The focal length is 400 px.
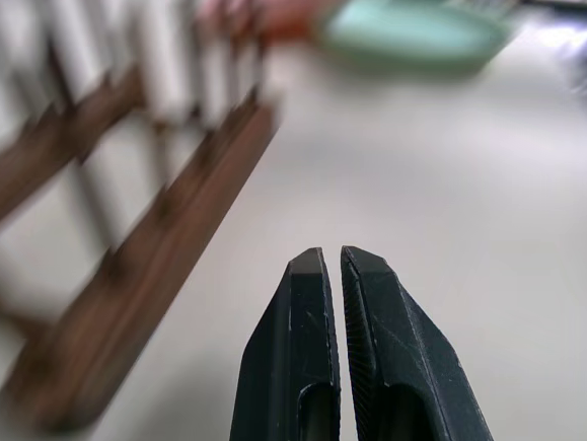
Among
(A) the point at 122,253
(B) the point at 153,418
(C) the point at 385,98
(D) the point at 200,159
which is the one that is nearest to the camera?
(B) the point at 153,418

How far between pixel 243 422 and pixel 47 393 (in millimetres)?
87

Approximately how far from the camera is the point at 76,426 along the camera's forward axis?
11.6 cm

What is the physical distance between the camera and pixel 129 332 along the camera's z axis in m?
0.135

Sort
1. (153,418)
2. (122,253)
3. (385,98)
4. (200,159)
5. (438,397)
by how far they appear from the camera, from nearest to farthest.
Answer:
(438,397) → (153,418) → (122,253) → (200,159) → (385,98)

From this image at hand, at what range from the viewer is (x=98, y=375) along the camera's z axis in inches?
4.81

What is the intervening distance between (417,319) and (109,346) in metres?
0.102

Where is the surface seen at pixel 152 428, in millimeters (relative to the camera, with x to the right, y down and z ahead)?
(-43, 64, 120)

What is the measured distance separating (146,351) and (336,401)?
0.333 ft

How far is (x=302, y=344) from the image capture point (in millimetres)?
64

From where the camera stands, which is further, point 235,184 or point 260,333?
point 235,184

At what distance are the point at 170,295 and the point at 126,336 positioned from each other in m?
0.027

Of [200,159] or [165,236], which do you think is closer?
[165,236]

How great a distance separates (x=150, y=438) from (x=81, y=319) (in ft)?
0.145

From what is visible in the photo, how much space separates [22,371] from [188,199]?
9.0 cm

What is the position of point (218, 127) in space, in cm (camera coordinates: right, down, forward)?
(-4.4, -5.5, 23.6)

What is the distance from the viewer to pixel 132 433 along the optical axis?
119mm

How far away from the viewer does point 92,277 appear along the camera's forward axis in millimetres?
148

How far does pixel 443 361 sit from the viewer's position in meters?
0.063

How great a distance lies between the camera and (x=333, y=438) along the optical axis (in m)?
0.061

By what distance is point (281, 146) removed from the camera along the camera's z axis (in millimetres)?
248

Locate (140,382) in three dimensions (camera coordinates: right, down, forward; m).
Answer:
(-0.051, 0.054, 0.131)

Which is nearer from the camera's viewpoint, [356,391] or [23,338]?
[356,391]
